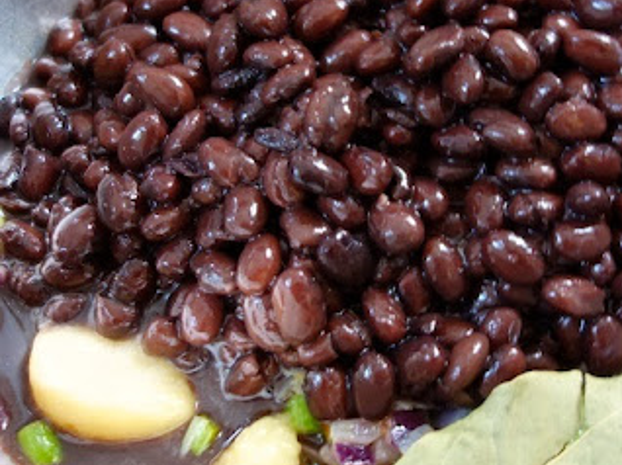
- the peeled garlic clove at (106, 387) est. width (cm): 1.5
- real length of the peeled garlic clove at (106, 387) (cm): 2.5
